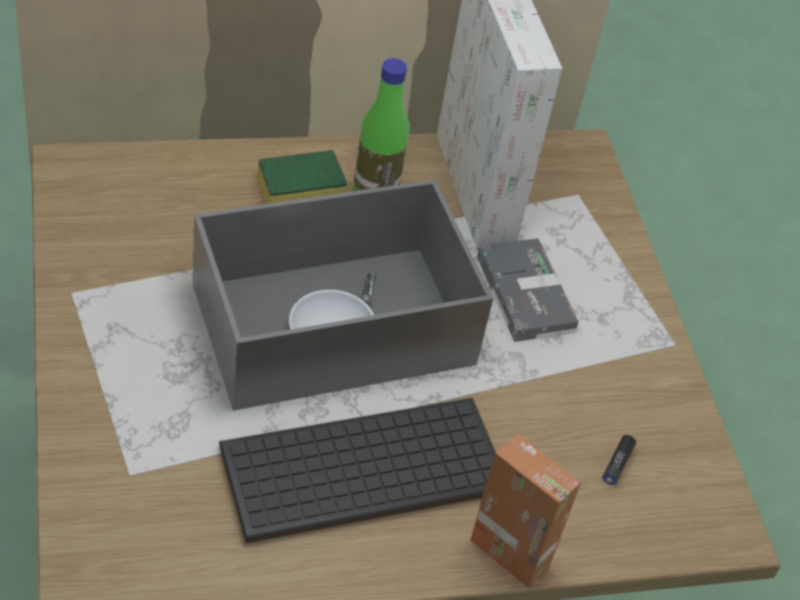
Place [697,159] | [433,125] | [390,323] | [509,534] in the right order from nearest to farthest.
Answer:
[509,534] → [390,323] → [433,125] → [697,159]

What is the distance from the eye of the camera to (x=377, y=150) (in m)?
1.789

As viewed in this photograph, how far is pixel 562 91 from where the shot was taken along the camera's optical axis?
2.158m

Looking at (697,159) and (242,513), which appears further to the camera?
(697,159)

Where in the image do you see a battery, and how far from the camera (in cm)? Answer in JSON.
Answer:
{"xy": [619, 459], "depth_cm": 164.0}

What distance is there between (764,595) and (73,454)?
1255 millimetres

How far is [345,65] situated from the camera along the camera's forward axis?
6.717ft

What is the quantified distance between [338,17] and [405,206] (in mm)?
355

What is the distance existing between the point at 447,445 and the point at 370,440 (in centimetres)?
8.7

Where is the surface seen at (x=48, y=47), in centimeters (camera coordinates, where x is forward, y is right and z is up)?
(193.4, -47.1, 33.8)

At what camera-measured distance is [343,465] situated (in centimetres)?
159.0

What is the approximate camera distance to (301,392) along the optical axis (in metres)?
1.657

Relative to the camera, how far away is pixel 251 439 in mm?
1600

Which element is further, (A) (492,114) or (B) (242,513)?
(A) (492,114)

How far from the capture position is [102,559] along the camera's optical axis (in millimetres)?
1494

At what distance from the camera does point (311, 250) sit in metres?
1.778

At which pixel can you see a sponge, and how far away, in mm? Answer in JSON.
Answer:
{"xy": [300, 176], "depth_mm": 1864}

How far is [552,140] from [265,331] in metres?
0.550

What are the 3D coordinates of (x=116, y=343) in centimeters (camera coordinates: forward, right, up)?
(168.6, -33.1, -5.1)
